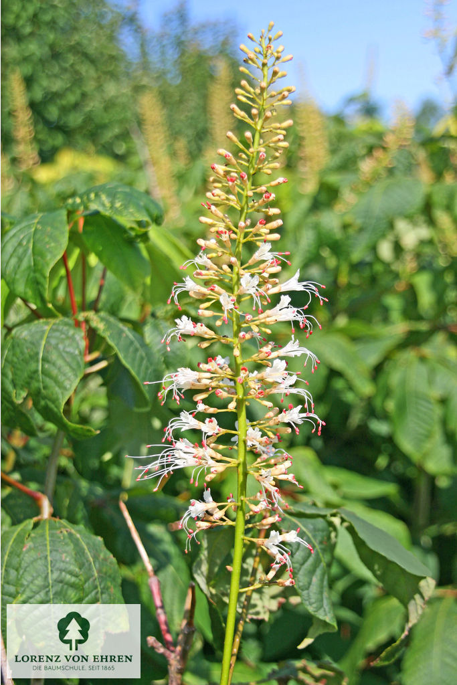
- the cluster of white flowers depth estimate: 0.431 m
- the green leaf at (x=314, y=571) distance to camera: 0.474 m
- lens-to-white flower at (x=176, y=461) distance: 0.445 m
